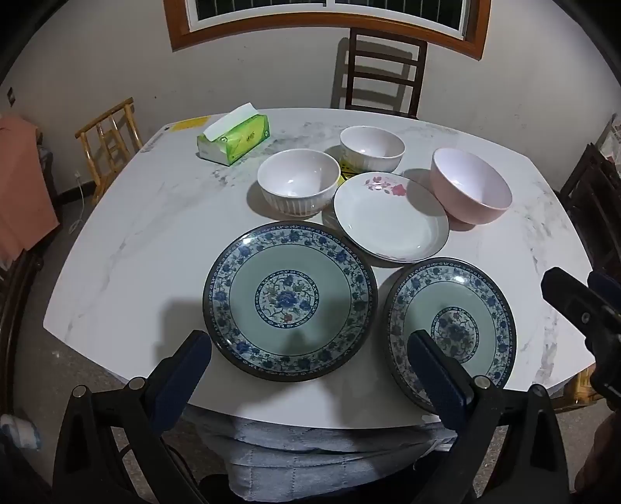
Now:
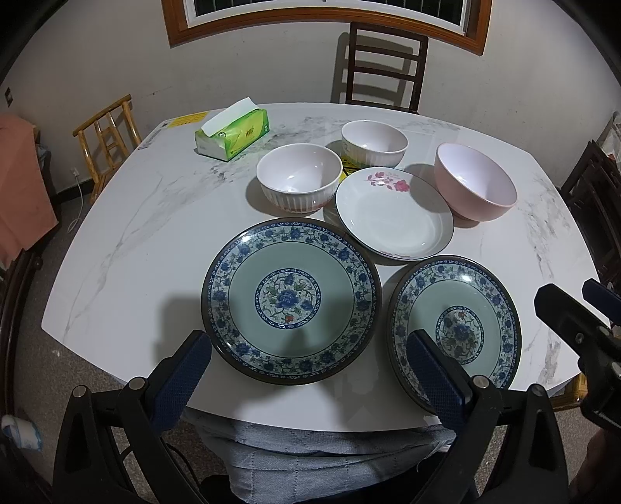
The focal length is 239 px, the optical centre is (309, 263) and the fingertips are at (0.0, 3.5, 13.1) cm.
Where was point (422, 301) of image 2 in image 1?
[417, 302]
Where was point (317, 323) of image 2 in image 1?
[315, 322]
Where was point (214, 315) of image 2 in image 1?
[215, 315]
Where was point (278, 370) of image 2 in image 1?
[277, 367]
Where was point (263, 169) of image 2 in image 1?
[263, 173]
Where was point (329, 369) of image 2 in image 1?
[326, 367]
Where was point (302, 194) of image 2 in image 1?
[301, 198]
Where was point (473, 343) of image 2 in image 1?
[468, 343]
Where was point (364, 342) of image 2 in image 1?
[360, 341]
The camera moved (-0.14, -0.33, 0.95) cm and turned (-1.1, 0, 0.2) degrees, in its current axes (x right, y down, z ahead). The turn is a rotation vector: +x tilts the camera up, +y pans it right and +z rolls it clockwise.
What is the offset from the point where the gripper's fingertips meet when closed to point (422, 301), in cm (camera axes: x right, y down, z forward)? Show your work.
Same point in image 1: (417, 302)
Lens distortion: small
With the camera's turn undone = (417, 302) rotated by (1.1, 0, -0.2) degrees = (417, 297)
Disparity in x = 417 - 422 = -5 px, too small to triangulate
Depth ≈ 25.3 cm
Right of the camera ≈ 13.1 cm
Down from the camera ≈ 4.4 cm
From the fingertips = (right, down, depth) - fingertips = (13.1, 4.4, 25.3) - (0.0, 3.5, 13.1) = (13.1, 0.9, 12.2) cm
Between the fingers? no
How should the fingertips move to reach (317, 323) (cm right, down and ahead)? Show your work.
Same point in image 1: (315, 322)
Lens distortion: small
With the camera's turn undone = (315, 322) rotated by (1.1, 0, -0.2) degrees = (315, 317)
Disparity in y = 317 - 323 = -6 px, too small to triangulate
Depth ≈ 24.8 cm
Right of the camera = (x - centre x) · depth / focal length = (317 - 309) · 24.8 / 239 = 0.8 cm
Down from the camera = (y - centre y) · depth / focal length = (323 - 263) · 24.8 / 239 = 6.2 cm
From the fingertips = (right, down, depth) - fingertips = (0.8, 6.2, 24.8) - (0.0, 3.5, 13.1) = (0.8, 2.7, 11.7) cm
Between the fingers? no
